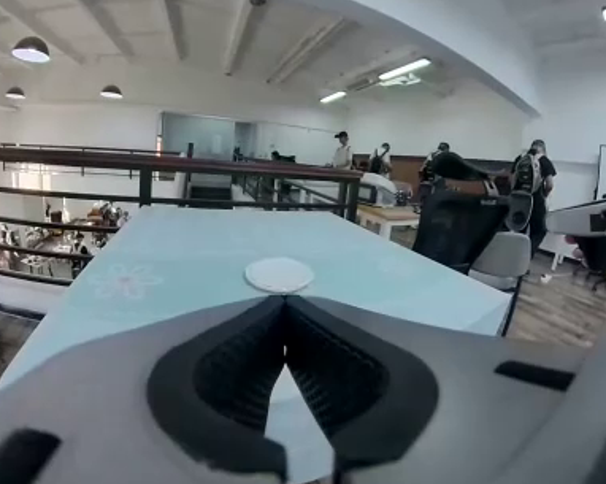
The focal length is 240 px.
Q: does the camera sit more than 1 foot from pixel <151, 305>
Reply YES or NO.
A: YES
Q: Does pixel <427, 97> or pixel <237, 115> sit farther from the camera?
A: pixel <237, 115>
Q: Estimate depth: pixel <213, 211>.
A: about 3.6 feet
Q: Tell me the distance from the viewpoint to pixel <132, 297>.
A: about 1.3 feet
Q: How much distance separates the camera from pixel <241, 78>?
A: about 16.0 feet
